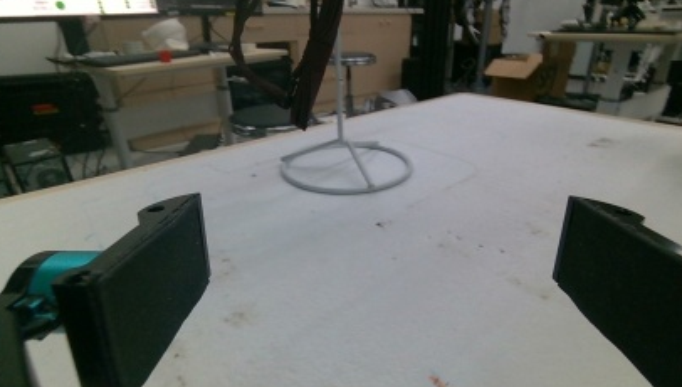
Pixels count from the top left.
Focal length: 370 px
the surface at (303, 285) z-depth - 220 mm
range to the surface at (407, 224) - 283 mm
foreground pick, the surface at (429, 14) vs the surface at (358, 268) - The surface at (358, 268)
farther from lens, the surface at (627, 46) or the surface at (398, 199) - The surface at (627, 46)
estimated 3D distance, the surface at (358, 268) to the surface at (303, 285) - 38 mm
depth to the surface at (538, 344) - 178 mm
